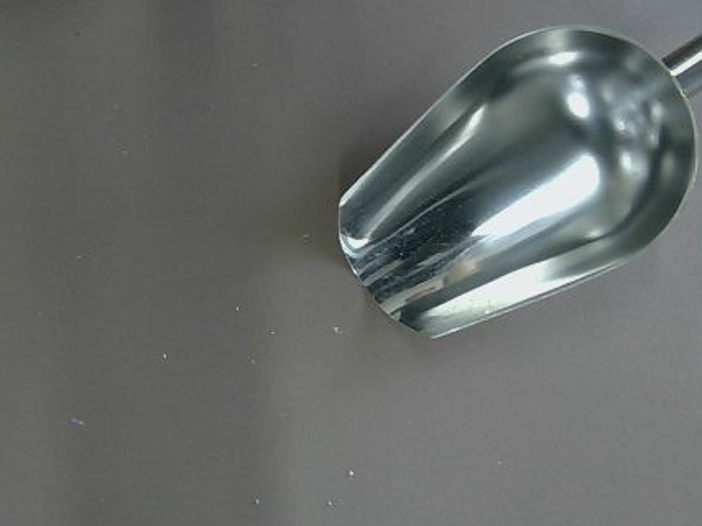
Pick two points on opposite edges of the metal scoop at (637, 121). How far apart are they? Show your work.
Real size ≈ 7.9 cm
Edge pixels: (560, 27), (689, 183)
Size in the image = sqrt((689 - 560)^2 + (183 - 27)^2) = 202 px
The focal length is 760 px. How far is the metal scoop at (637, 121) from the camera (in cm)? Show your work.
Depth = focal length * real size / size in the image = 760 * 7.9 / 202 = 29.7 cm
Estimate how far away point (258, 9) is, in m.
0.33
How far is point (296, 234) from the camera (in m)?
0.33
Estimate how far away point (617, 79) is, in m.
0.30
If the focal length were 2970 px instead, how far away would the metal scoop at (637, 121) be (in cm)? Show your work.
Depth = focal length * real size / size in the image = 2970 * 7.9 / 202 = 116.2 cm
